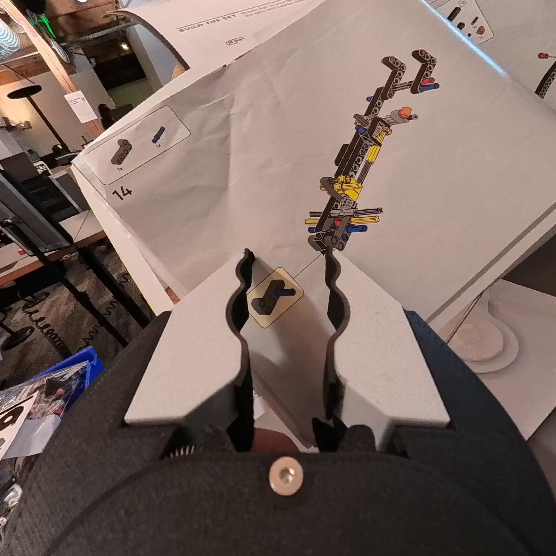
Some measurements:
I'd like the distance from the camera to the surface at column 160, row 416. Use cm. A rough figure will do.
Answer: 6 cm
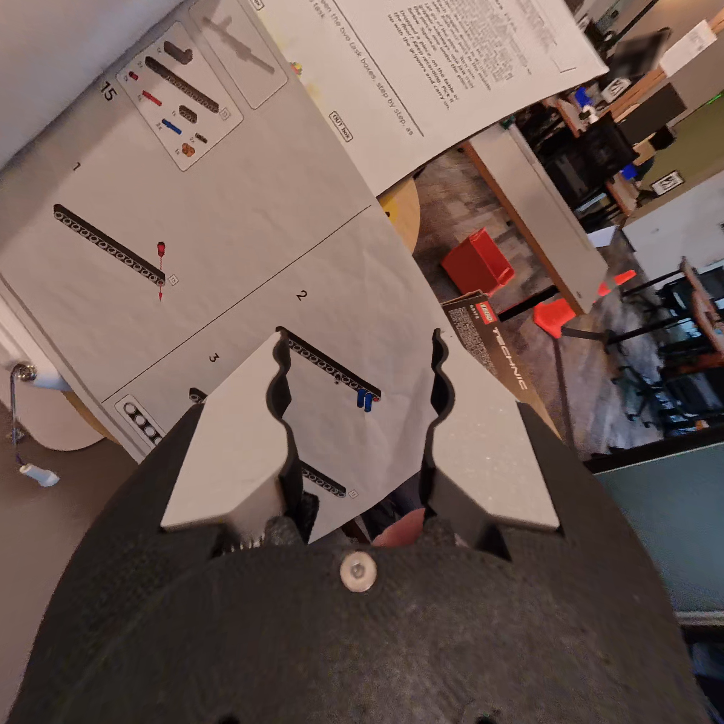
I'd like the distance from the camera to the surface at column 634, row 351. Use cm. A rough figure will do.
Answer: 403 cm
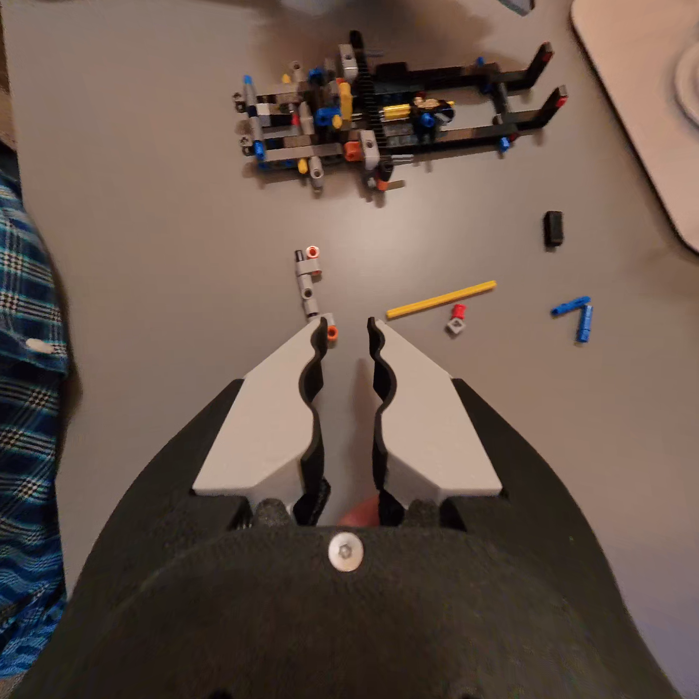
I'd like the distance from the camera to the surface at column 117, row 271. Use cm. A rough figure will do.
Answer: 18 cm
